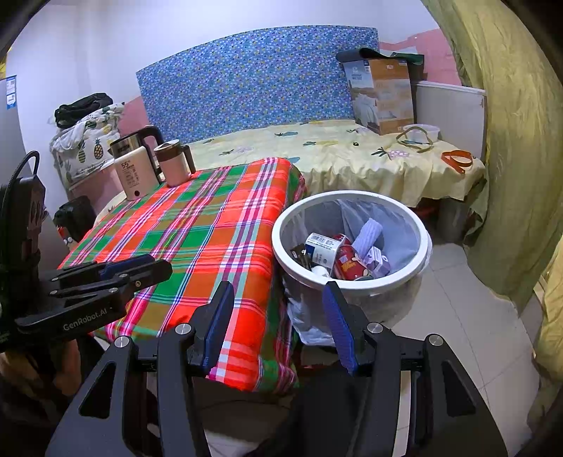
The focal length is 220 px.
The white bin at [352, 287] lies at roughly 22.4 cm from the camera.
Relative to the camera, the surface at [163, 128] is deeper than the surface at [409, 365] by 142.6 cm.
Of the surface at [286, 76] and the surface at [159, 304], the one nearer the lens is the surface at [159, 304].
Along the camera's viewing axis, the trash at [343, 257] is 33.4 cm out.
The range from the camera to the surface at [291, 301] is 30.8 cm.
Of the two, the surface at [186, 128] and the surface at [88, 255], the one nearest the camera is the surface at [88, 255].
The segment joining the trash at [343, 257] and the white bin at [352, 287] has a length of 11.5 cm.
